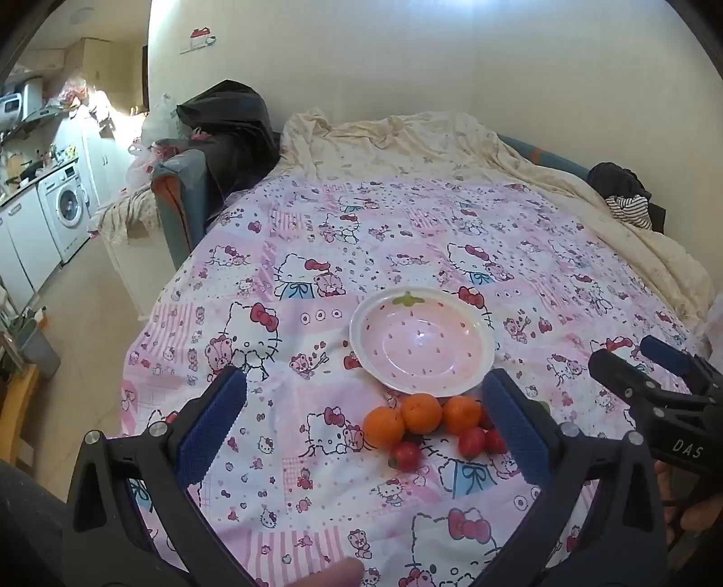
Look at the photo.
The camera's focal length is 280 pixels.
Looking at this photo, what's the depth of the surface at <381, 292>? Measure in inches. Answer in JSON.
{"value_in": 16.5}

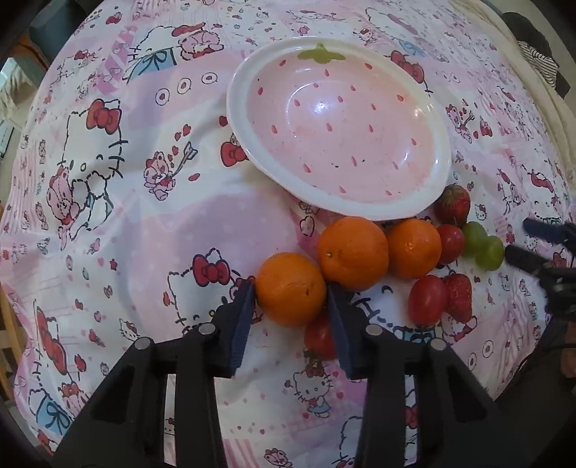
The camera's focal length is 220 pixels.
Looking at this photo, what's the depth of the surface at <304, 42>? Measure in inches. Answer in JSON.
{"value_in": 6.4}

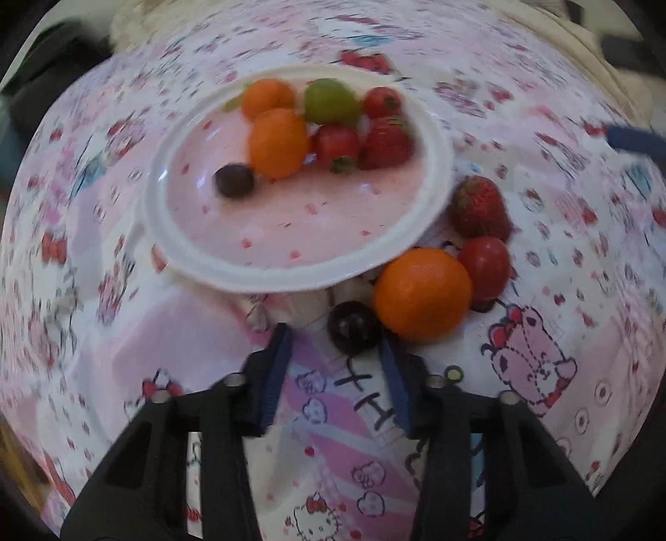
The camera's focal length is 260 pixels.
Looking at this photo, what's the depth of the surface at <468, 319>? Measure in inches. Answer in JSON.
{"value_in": 4.4}

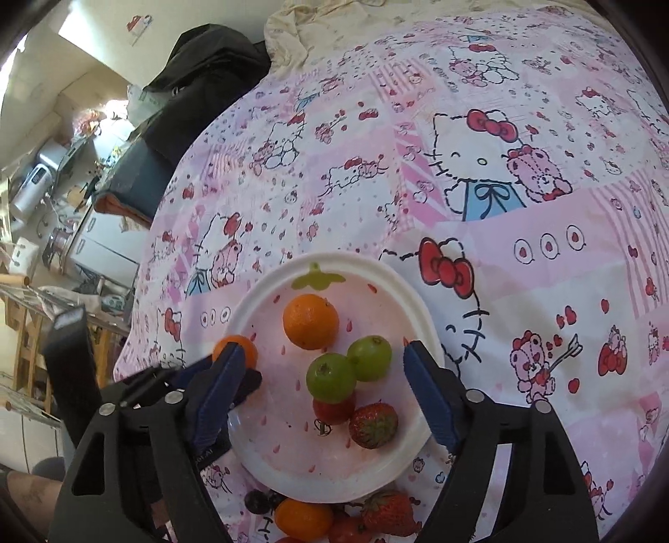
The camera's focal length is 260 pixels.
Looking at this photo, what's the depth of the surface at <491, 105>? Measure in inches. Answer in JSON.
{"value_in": 6.9}

